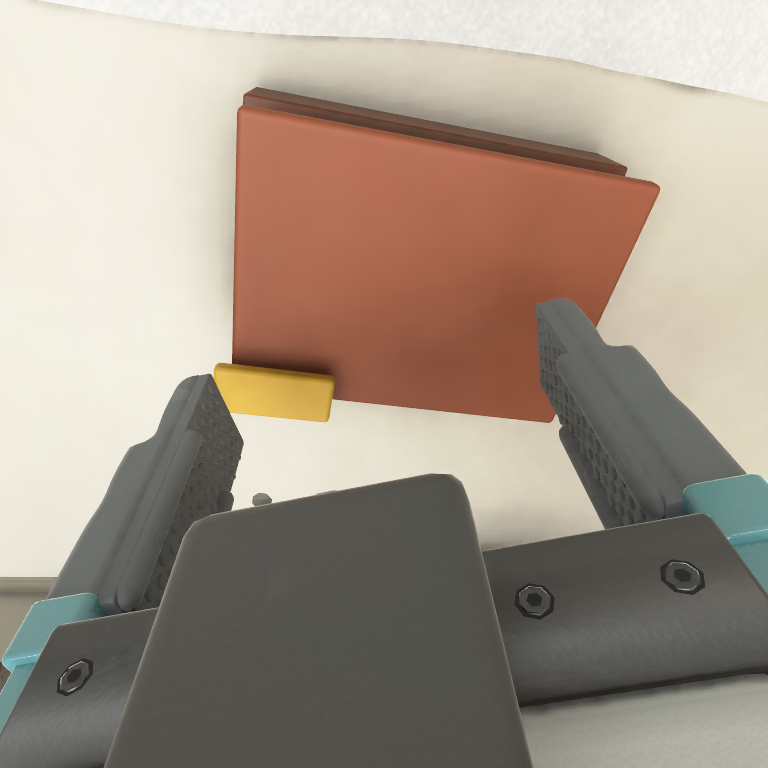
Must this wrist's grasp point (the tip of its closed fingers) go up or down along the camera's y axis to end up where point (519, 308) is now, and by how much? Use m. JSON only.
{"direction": "up", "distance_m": 0.025}

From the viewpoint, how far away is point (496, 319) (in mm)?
193

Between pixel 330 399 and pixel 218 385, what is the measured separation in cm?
4.1

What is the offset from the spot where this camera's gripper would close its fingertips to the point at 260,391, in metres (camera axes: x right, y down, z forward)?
(-0.044, 0.005, 0.036)

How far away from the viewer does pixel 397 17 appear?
187 millimetres

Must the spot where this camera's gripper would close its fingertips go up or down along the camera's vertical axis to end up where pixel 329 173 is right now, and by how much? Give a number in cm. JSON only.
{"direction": "up", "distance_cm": 6.2}

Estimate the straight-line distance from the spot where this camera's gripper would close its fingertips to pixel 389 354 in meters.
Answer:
0.042

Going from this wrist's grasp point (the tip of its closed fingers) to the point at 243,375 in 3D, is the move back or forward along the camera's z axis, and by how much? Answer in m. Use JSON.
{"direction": "forward", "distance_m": 0.032}

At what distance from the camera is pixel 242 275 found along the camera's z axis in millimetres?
177

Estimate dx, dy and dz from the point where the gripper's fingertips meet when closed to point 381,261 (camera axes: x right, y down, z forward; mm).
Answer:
(1, -39, 19)

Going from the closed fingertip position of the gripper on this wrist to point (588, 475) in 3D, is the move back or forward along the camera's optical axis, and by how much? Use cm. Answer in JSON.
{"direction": "back", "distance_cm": 3.7}

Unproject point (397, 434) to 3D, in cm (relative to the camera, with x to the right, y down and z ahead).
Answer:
(0.8, 2.8, 29.4)

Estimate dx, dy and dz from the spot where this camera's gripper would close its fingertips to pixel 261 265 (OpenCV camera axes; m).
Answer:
(-0.040, -0.038, 0.017)

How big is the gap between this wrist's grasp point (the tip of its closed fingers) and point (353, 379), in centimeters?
4.7

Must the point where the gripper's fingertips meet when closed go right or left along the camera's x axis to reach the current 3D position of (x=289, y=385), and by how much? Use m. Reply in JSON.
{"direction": "left", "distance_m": 0.033}

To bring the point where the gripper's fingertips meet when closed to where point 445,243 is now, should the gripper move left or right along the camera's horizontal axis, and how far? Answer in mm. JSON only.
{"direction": "right", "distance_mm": 22}

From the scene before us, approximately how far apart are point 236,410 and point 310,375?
0.103 ft

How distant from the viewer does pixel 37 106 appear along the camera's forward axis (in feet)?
0.643

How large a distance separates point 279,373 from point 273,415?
1.8 centimetres

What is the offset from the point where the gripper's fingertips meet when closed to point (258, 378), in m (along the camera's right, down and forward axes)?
(-0.044, 0.000, 0.033)
